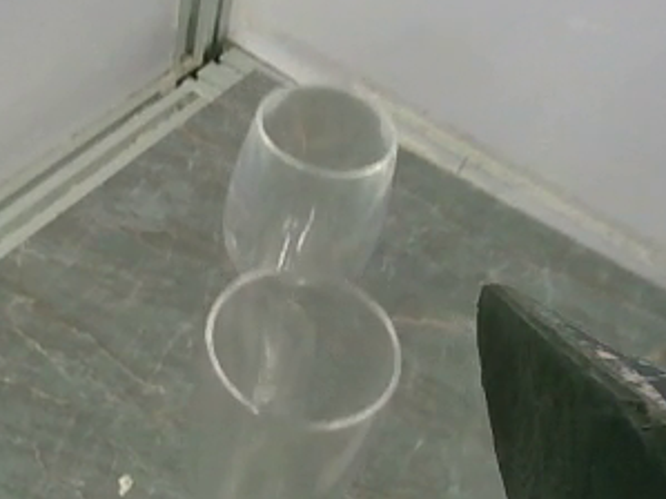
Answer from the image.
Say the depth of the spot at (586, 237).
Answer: About 60.6 cm from the camera.
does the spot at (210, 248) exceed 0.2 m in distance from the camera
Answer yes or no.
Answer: Yes
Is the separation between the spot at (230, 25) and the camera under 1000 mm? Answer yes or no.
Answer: Yes
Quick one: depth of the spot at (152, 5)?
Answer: 64.1 cm, roughly.
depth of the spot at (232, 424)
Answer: 25.0 cm from the camera.
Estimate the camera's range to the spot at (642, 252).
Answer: It's about 59.6 cm away.
